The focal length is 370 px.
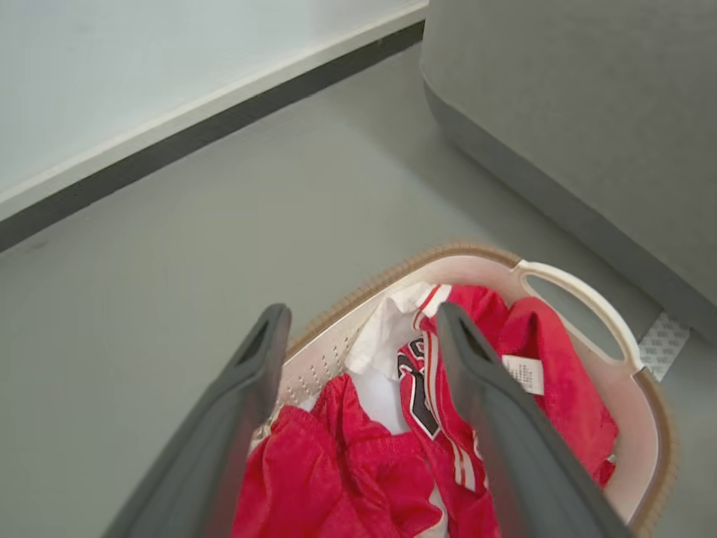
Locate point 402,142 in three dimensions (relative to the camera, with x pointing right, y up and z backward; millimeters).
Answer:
(71, 205, -596)

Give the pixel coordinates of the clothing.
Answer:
(338,464)

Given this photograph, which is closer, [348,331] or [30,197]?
[348,331]

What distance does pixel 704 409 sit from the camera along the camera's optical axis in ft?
1.288

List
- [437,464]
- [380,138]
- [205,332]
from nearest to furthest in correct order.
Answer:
1. [437,464]
2. [205,332]
3. [380,138]

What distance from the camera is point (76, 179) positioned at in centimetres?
46.3

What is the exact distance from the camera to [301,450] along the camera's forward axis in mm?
253

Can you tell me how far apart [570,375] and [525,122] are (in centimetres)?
27.8

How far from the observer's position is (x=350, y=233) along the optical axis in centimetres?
50.3

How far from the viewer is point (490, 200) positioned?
536mm

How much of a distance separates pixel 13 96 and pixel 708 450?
845 mm

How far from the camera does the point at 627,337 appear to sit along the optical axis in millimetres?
255

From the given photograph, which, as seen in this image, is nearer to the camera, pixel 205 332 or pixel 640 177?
pixel 640 177

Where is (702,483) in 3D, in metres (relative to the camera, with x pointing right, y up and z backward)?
(0.364, -0.225, -0.353)

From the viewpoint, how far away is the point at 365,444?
0.285m

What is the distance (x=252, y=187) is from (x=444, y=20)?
0.324m

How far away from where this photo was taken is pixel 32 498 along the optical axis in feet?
1.053

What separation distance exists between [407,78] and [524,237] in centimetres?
38.2
